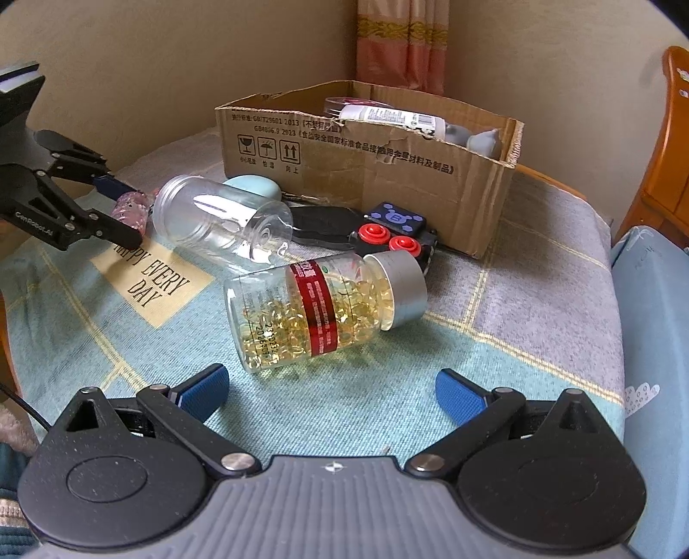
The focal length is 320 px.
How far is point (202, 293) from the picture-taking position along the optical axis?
0.19 metres

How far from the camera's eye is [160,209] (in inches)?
7.43

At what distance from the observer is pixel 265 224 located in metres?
0.18

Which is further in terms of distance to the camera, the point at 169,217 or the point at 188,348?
the point at 169,217

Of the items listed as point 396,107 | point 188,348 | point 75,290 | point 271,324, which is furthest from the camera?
point 396,107

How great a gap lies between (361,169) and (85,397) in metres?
0.21

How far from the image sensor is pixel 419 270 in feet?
0.49

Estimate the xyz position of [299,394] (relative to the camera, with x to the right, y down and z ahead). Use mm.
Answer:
(-15, 47, 146)

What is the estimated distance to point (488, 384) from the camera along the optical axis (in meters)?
0.15

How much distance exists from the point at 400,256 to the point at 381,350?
0.162 feet

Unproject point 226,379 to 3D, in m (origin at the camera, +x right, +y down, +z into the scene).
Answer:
(-0.047, 0.038, 0.134)

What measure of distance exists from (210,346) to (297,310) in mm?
61

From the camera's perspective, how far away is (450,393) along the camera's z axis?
0.383 feet

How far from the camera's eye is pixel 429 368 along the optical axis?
15.8cm

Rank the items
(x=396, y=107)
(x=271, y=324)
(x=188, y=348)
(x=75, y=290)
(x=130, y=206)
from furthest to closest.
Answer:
(x=396, y=107), (x=130, y=206), (x=75, y=290), (x=188, y=348), (x=271, y=324)

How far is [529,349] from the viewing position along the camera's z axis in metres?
0.16

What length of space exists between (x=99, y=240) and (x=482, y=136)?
363mm

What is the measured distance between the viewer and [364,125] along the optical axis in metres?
0.19

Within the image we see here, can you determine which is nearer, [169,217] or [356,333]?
[356,333]

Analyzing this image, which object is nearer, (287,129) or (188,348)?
(188,348)

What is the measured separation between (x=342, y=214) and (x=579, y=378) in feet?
0.66

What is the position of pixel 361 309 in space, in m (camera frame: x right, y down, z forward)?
(0.013, 0.007, 0.146)

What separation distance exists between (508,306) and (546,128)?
0.96 meters
